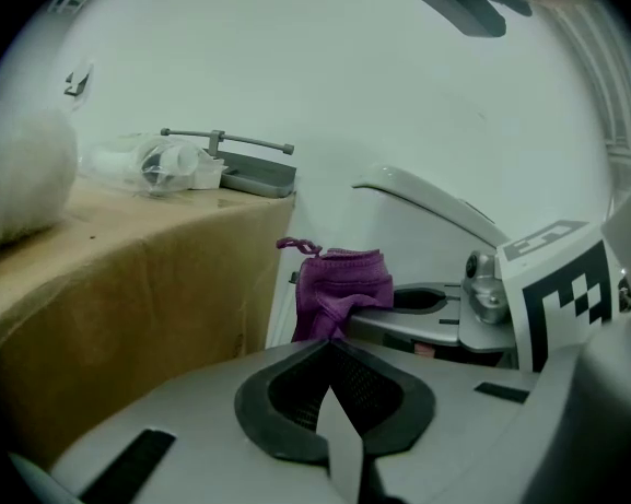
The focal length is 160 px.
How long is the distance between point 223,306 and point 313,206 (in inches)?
11.21

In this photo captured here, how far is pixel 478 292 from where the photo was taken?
0.076 m

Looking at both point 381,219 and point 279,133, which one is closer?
point 381,219

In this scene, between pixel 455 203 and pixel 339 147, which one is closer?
pixel 455 203

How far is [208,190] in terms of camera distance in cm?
20.7

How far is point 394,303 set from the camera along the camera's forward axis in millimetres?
147

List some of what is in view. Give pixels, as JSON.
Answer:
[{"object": "brown cardboard box", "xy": [119, 295]}]

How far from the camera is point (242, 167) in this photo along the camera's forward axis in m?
0.331

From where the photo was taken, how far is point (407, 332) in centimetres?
8.5

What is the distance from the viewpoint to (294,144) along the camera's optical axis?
319 millimetres

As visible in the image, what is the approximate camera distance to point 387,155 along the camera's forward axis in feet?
1.031

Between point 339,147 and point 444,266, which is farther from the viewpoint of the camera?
point 339,147

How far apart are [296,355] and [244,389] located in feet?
0.104

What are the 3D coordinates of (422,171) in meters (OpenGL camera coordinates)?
(0.245, 0.191, -0.317)

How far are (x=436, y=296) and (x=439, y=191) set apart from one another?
10.4 cm

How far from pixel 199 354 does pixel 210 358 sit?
2.9 centimetres

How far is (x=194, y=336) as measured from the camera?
0.092m

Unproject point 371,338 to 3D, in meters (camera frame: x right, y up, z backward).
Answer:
(0.039, -0.062, -0.105)
